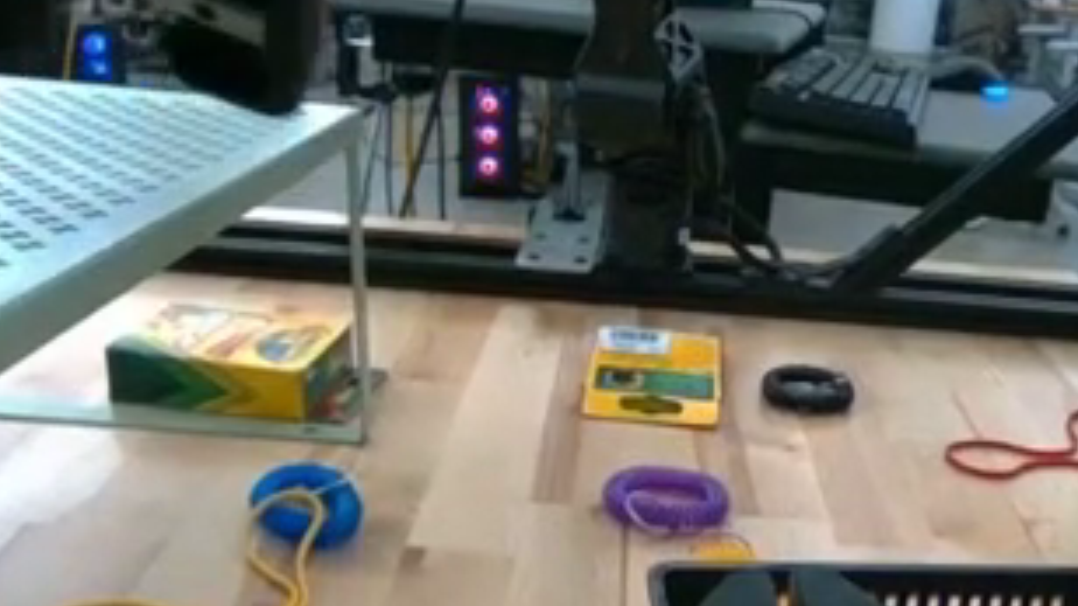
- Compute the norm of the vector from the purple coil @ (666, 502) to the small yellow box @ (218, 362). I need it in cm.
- approx. 23.0 centimetres
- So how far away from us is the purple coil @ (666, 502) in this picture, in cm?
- approx. 49.9 centimetres
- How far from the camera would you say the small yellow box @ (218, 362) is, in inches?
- approx. 21.4 inches
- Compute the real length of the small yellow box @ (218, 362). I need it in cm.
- approx. 11.5 centimetres
